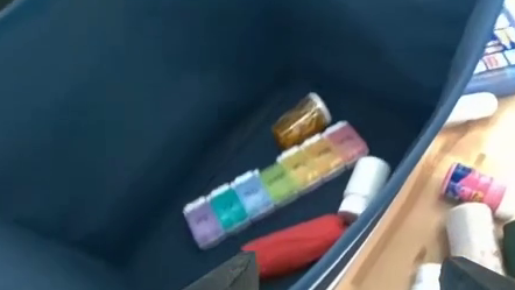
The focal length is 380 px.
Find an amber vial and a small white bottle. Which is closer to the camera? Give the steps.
Amber vial: pixel (301, 119), depth ~ 46.2 cm
Small white bottle: pixel (364, 183), depth ~ 41.1 cm
Comparison: 41.1 < 46.2
Closer to the camera: small white bottle
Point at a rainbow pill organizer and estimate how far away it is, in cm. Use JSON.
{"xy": [277, 182], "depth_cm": 43.9}
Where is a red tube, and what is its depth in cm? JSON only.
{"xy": [294, 242], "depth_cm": 39.1}
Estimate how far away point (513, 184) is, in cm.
43.1
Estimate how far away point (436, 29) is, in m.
0.343
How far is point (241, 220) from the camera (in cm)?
42.9
